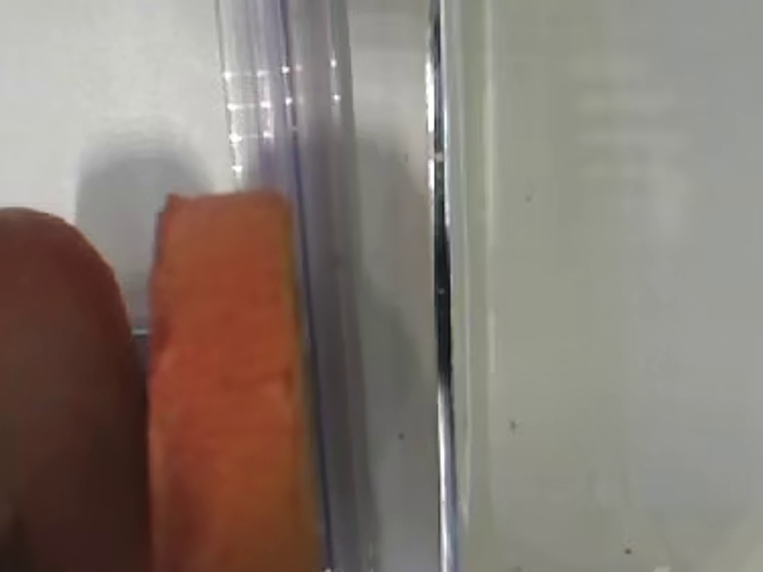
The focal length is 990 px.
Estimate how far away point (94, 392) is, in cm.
15.0
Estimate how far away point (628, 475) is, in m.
0.190
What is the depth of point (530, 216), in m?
0.174
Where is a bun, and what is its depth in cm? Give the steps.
Location: (238, 560)
Edges: (154, 566), (318, 555)
Apparent size = sqrt((318 - 154)^2 + (566 - 555)^2) = 164 px
Actual size ≈ 1.6 cm
Distance from the camera = focal length * actual size / apparent size = 990 * 1.6 / 164 = 9.7 cm
